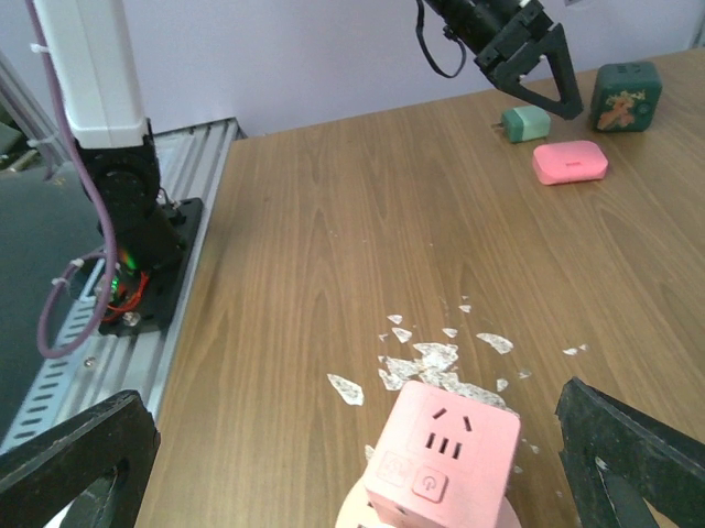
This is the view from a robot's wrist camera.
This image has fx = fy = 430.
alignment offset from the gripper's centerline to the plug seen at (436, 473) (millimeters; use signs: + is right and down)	36, 94
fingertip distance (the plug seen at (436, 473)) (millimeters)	116
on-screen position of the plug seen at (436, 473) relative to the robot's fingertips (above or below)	below
